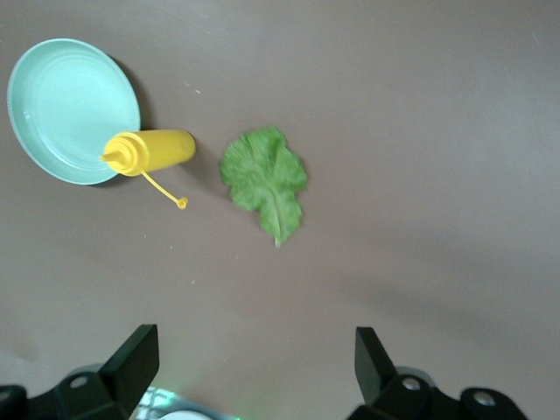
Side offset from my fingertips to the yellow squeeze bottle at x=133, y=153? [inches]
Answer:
Left by 6 in
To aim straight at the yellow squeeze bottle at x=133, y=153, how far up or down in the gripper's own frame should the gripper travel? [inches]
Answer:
Up by 4 in
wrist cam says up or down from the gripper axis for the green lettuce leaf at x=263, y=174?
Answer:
Up
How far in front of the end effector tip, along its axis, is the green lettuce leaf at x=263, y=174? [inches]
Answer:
13 in
